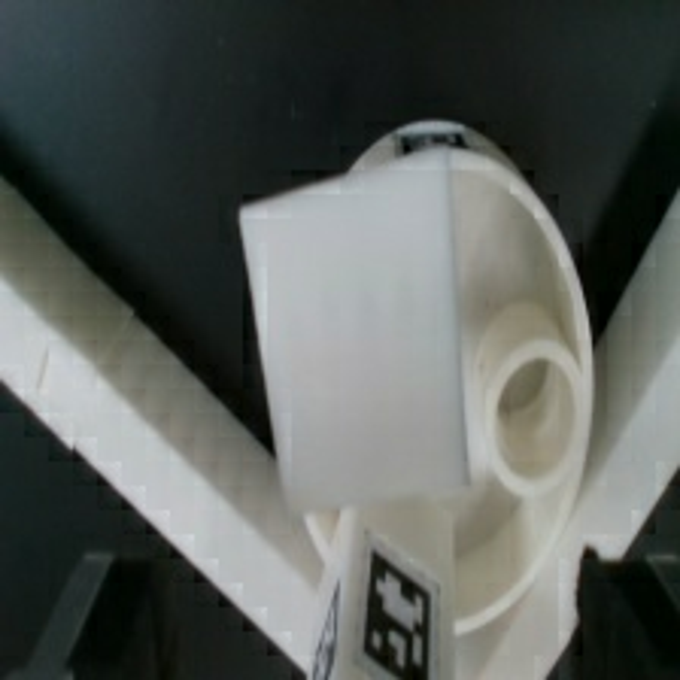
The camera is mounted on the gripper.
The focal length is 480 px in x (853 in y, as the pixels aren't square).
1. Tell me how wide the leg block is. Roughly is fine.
3 centimetres.
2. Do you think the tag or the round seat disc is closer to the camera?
The tag.
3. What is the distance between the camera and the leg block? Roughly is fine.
8 centimetres.
